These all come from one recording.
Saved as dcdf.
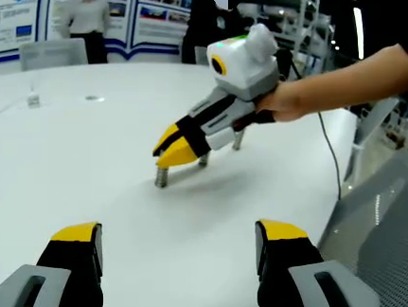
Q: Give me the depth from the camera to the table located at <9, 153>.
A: approximately 21.9 cm
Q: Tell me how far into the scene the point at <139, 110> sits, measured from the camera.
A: approximately 47.5 cm
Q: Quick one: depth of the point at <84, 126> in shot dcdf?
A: approximately 35.2 cm
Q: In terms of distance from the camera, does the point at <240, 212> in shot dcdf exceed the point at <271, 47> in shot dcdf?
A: yes
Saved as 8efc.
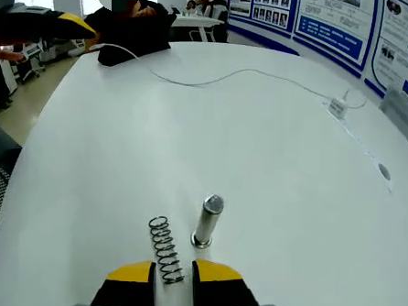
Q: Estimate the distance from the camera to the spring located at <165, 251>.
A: approximately 12.9 cm
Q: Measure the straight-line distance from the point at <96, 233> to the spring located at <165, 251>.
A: approximately 6.0 cm
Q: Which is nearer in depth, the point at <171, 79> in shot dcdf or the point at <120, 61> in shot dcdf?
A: the point at <171, 79> in shot dcdf
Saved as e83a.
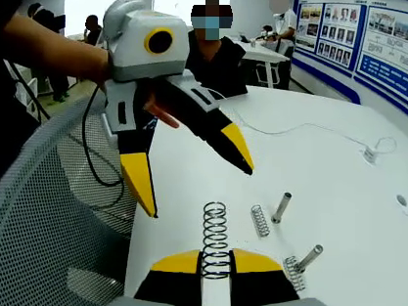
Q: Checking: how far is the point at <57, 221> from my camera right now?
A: approximately 20.4 cm
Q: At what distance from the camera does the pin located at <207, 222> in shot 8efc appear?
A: approximately 10.7 cm
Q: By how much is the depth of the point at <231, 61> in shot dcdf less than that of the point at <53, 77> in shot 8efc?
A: 214.0 cm
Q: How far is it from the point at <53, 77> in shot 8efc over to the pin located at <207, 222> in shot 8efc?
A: approximately 359.9 cm
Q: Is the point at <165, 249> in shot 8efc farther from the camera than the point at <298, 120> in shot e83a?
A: no
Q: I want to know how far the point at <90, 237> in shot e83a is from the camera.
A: approximately 25.0 cm
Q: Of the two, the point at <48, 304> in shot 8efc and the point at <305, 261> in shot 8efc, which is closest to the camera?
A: the point at <48, 304> in shot 8efc
